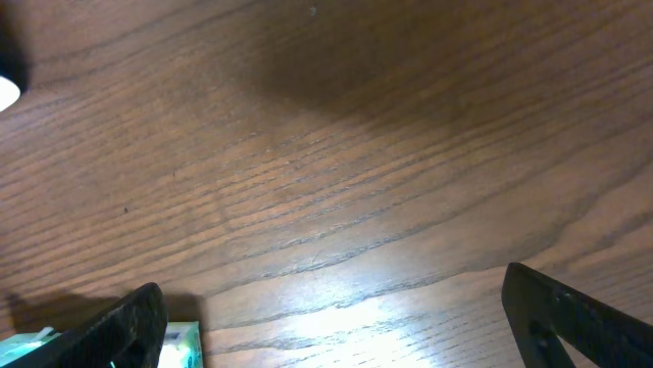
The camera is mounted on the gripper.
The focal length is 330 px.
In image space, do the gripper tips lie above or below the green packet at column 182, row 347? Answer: above
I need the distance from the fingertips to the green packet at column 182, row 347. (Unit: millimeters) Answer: 126
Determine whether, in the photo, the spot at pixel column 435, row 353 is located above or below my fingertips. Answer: below
